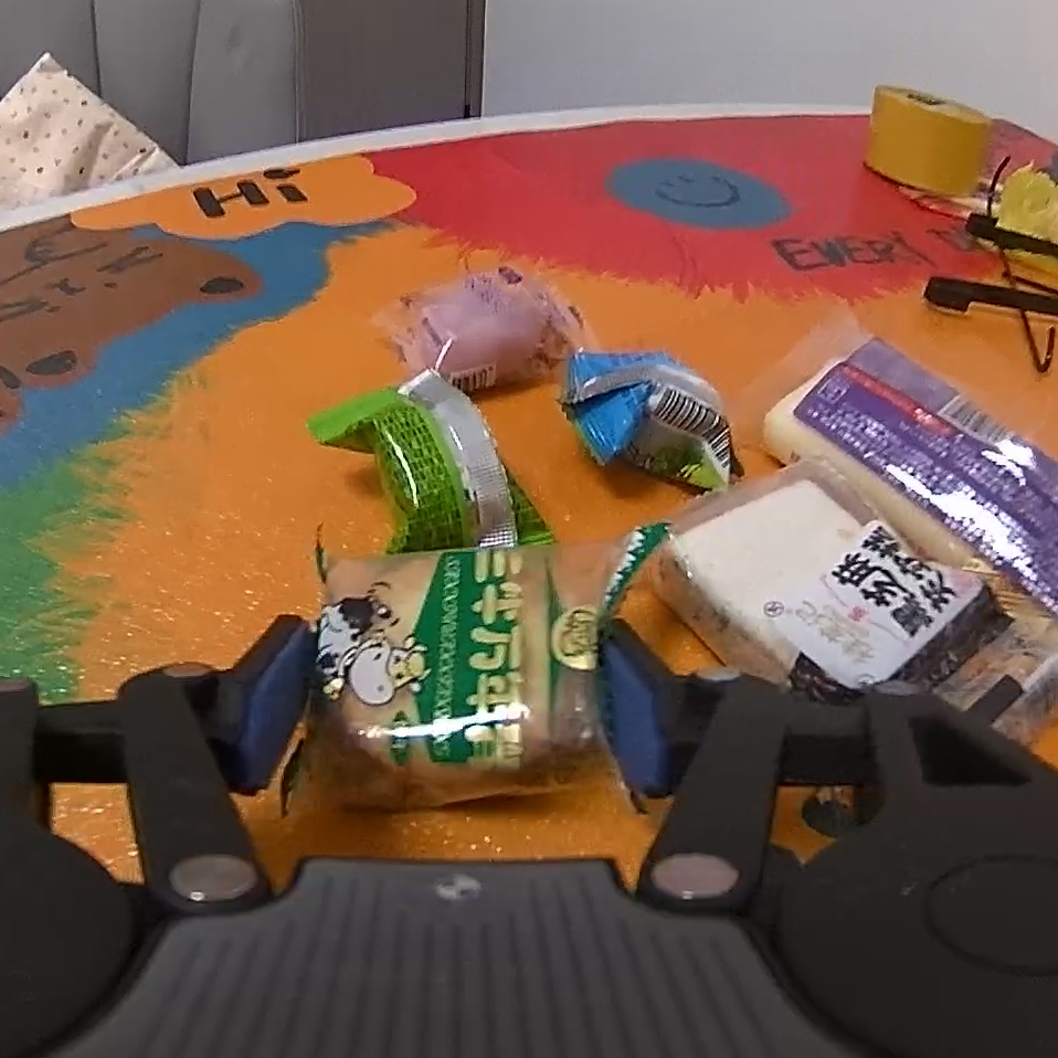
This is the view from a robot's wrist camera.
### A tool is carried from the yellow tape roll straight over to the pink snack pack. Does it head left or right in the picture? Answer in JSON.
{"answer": "left"}

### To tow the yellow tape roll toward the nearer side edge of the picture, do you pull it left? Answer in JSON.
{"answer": "no"}

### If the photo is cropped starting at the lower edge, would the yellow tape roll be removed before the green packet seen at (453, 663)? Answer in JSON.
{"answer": "no"}

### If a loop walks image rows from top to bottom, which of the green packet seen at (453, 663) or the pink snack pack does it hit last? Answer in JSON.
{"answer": "the green packet"}

